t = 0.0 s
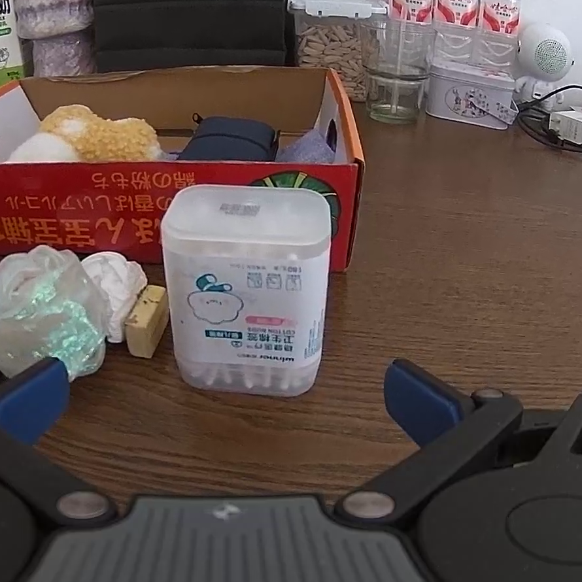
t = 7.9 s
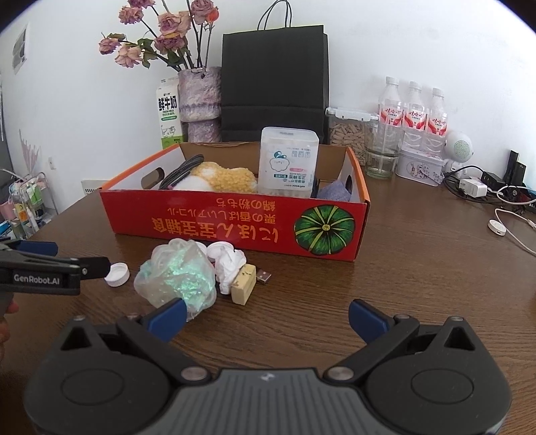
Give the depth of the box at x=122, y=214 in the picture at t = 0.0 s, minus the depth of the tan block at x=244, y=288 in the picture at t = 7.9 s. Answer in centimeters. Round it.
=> 7 centimetres
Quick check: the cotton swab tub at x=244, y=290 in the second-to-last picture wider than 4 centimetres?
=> yes
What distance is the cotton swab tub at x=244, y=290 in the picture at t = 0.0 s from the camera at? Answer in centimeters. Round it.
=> ~18 centimetres
